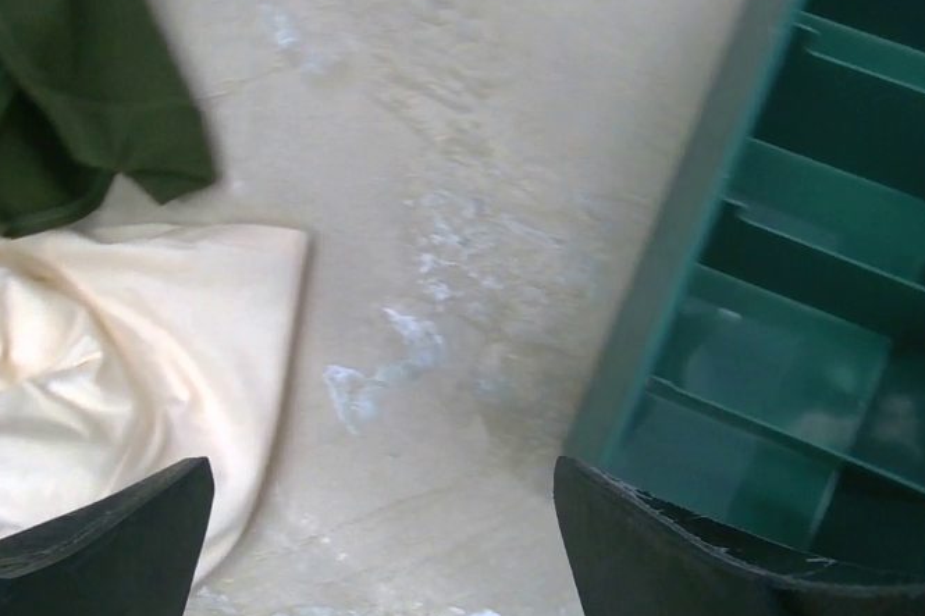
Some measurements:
If someone slid the olive-green garment at [32, 60] over to the green tray at [818, 331], would it travel up or down in the frame?
=> down
gripper needs to line up with the olive-green garment at [32, 60] — move left or right?
=> left
Sideways direction to move the gripper toward the green tray at [818, 331]?
=> right
